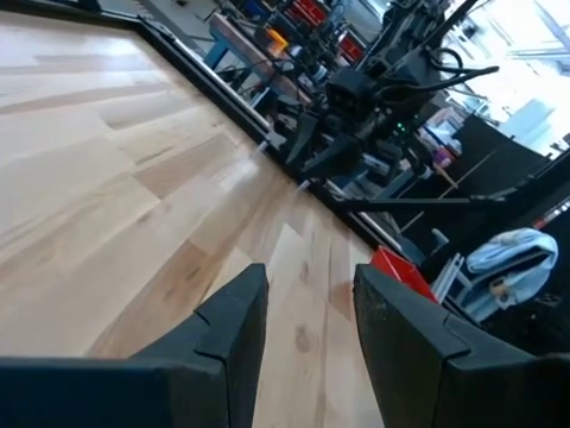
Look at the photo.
Operator: How far off is the surface at <453, 75> from whoever took this picture?
Robot: 48.7 cm
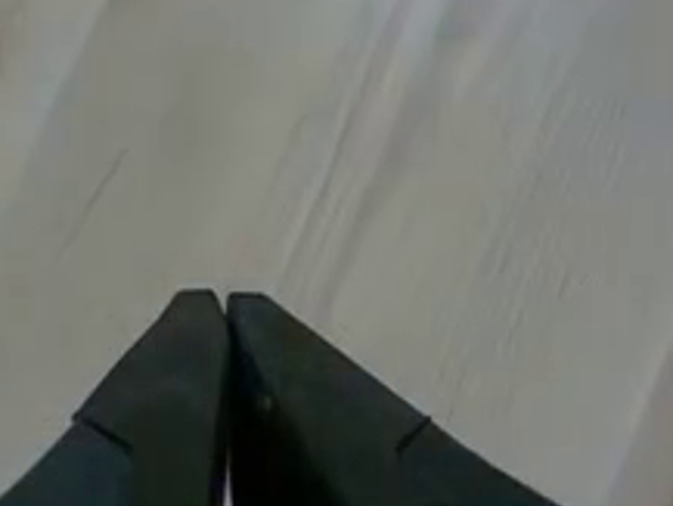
Operator: How far off is the surface at <339, 411> from whoever took this picture?
Robot: 7.8 cm
